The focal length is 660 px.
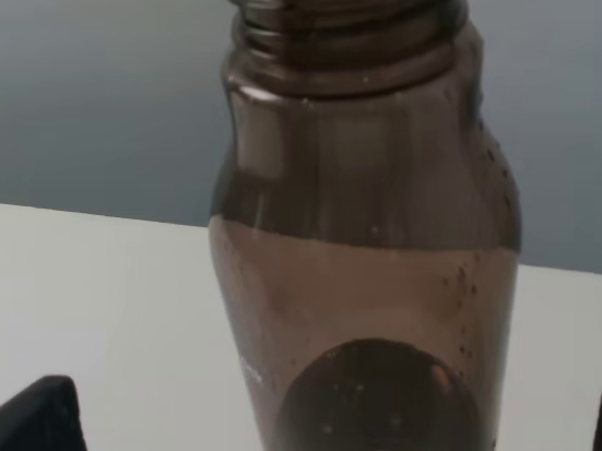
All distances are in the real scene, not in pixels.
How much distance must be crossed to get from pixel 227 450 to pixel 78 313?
11.7 cm

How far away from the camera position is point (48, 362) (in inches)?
12.66

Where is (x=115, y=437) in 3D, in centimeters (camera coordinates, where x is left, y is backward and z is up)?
(7.9, -28.6, -9.0)

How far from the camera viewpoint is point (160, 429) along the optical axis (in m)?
0.287

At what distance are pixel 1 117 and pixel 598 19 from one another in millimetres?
432

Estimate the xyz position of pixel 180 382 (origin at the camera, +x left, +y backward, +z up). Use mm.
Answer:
(54, -304, -71)

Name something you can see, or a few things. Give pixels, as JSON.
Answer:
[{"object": "bottle", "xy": [363, 234]}]

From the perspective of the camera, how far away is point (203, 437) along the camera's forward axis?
0.282 meters

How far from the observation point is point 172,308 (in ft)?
1.117

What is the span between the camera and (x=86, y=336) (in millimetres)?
330

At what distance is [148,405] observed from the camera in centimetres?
29.7

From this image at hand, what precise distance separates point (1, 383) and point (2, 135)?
0.291 meters

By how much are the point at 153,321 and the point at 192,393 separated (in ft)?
0.168

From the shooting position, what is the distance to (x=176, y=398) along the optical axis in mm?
298

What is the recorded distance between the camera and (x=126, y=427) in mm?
289
